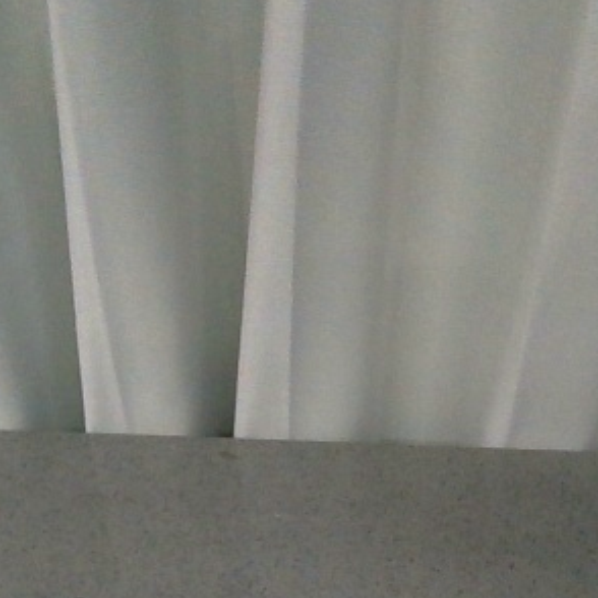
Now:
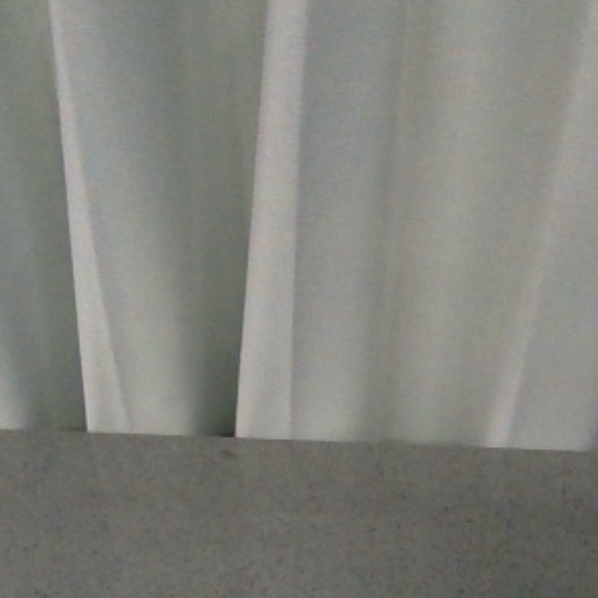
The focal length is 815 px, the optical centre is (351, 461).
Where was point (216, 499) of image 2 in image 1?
[215, 500]
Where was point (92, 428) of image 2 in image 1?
[91, 428]
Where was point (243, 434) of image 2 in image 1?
[241, 434]
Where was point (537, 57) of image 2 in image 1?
[535, 58]
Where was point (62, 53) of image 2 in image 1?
[59, 55]
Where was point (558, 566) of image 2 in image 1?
[556, 566]
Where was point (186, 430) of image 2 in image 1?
[184, 430]
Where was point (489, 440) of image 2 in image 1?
[487, 440]
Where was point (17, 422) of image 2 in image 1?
[16, 423]
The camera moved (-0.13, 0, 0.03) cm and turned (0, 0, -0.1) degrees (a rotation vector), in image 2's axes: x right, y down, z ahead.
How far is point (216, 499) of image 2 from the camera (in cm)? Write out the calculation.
Match in image 1: (215, 500)
Lens distortion: small
Without the rotation = (215, 500) rotated by (0, 0, 0.1) degrees = (215, 500)
Shift in x = 215 - 216 = -1 px, too small to triangulate
Estimated depth ≈ 59.1 cm
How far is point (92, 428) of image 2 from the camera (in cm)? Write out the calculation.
Match in image 1: (91, 428)
Lens distortion: small
Without the rotation = (91, 428) rotated by (0, 0, 0.1) degrees = (91, 428)
Shift in x = 91 - 92 = -1 px, too small to triangulate
Estimated depth ≈ 66.2 cm
